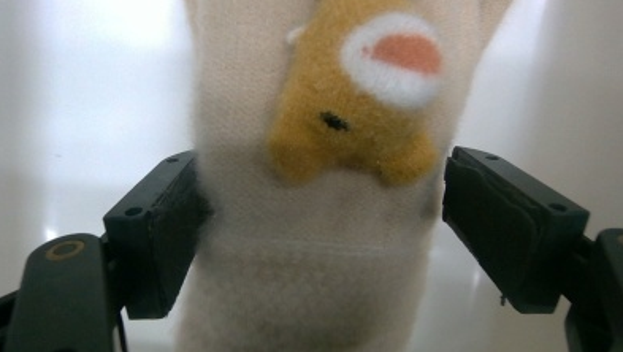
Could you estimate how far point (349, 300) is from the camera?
0.089 meters

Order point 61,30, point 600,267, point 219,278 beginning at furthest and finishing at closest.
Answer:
1. point 61,30
2. point 219,278
3. point 600,267

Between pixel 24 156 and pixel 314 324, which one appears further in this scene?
pixel 24 156

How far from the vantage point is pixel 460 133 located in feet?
0.435

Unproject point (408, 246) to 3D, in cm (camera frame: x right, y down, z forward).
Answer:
(2.6, 1.9, 9.4)

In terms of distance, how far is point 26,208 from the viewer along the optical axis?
118mm

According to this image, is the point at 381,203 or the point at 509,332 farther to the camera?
the point at 509,332

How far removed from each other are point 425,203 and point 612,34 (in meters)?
0.114

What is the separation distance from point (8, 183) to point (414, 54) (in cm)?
13.6

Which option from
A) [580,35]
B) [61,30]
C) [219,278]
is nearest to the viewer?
[219,278]

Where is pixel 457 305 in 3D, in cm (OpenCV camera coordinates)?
(6.2, 5.5, 14.7)

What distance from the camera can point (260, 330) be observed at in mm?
88

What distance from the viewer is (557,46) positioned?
0.133 m

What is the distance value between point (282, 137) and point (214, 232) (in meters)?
0.031

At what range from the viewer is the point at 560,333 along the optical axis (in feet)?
0.509

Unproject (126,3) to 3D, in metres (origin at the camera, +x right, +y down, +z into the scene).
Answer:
(-0.062, -0.057, 0.112)

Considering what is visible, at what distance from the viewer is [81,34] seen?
0.112 m

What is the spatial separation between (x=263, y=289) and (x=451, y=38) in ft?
0.258

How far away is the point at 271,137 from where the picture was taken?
0.081m

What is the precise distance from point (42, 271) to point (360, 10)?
0.081 metres

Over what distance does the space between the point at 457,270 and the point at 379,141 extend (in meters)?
0.089

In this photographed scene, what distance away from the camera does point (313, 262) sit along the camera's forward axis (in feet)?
0.282
